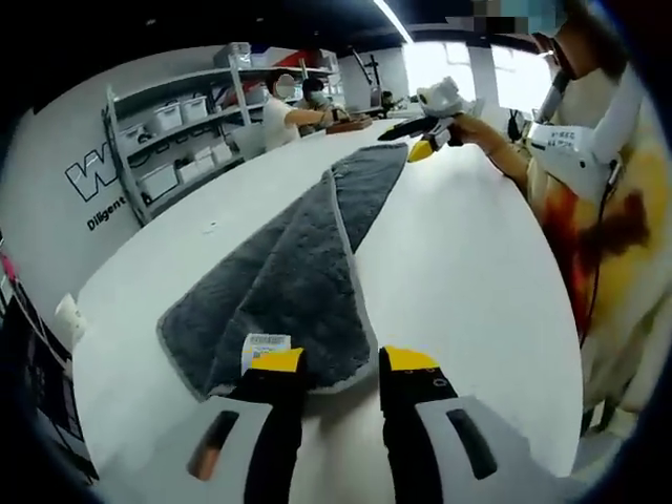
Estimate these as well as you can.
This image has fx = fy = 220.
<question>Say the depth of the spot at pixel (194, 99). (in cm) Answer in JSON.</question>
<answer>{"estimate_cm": 145.5}</answer>
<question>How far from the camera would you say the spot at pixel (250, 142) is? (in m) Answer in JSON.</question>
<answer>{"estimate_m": 1.575}</answer>
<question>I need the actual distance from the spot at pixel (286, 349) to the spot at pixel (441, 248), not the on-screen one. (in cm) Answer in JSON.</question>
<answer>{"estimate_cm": 19.0}</answer>
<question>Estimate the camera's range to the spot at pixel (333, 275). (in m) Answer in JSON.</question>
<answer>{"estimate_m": 0.213}</answer>
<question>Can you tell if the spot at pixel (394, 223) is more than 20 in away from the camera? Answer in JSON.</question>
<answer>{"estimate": false}</answer>
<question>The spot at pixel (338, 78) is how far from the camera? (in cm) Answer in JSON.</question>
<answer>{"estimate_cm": 396.5}</answer>
